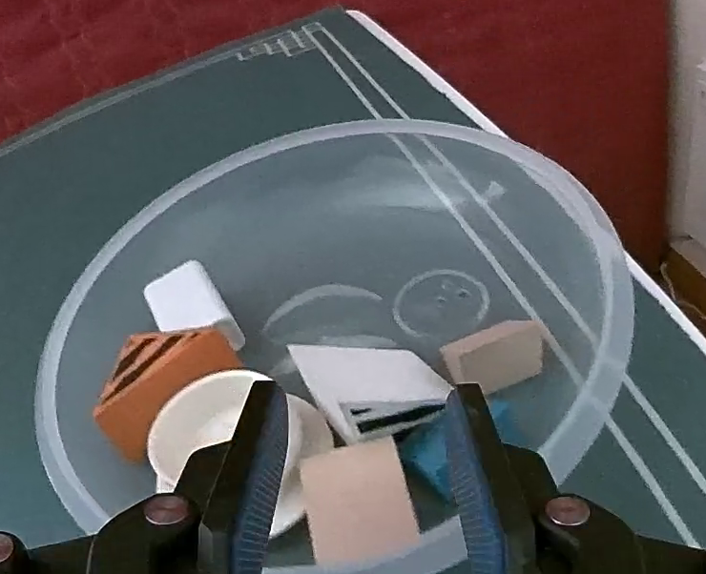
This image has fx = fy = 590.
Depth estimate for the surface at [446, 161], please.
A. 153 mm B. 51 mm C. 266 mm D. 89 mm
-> C.
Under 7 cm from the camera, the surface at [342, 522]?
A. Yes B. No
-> B.
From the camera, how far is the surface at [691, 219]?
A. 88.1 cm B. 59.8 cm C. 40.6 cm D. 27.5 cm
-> A.
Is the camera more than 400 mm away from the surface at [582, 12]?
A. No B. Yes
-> B.
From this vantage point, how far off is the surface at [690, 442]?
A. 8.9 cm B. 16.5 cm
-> B.
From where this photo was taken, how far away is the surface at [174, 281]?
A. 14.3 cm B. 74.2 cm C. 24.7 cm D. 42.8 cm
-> C.
